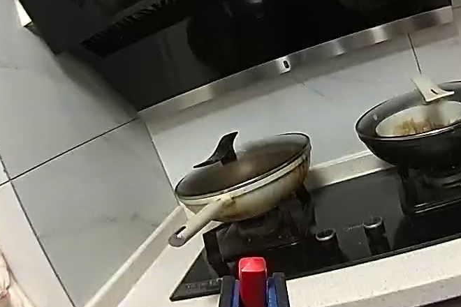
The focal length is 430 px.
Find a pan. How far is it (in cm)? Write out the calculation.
Pixel: (235, 185)
Edges: (178, 200), (309, 147)
Size in the image = sqrt((309 - 178)**2 + (200 - 147)**2) = 141 px
True size ~ 29.5 cm
Distance from the camera = focal length * true size / size in the image = 430 * 29.5 / 141 = 90.0 cm
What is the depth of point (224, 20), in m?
0.963
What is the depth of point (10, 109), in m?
0.766
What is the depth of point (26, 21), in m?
0.839
